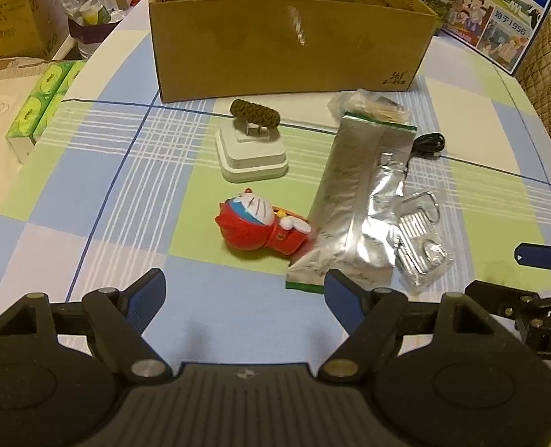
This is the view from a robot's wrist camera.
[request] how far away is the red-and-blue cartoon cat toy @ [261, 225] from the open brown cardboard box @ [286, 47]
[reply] About 0.203 m.
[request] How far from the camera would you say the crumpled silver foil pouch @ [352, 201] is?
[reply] About 0.266 m.
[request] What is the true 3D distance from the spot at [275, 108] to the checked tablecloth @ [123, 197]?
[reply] About 0.199 m.
